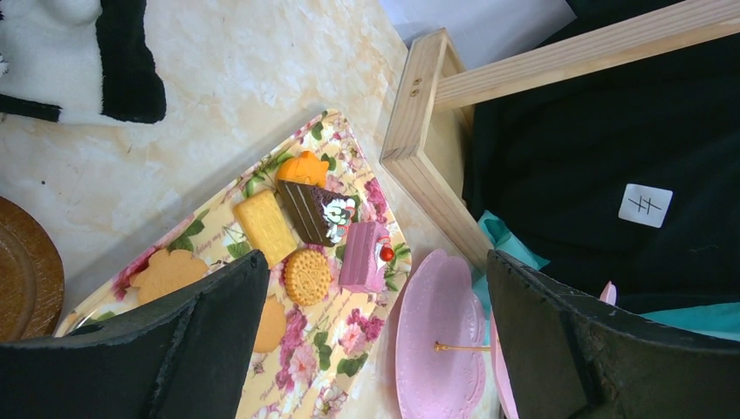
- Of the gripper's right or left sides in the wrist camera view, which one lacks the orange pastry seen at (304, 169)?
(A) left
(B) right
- B
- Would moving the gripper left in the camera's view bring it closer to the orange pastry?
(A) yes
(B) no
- A
